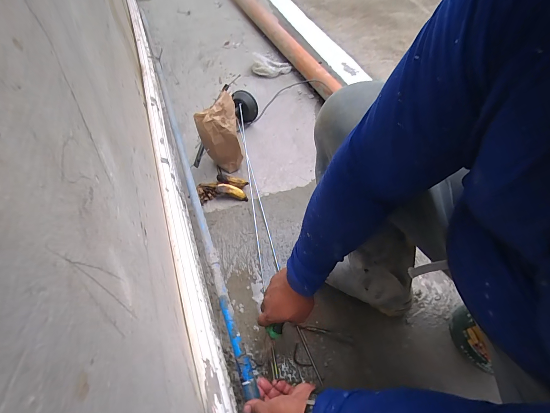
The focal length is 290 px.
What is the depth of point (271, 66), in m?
1.34
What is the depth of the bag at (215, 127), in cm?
91.4
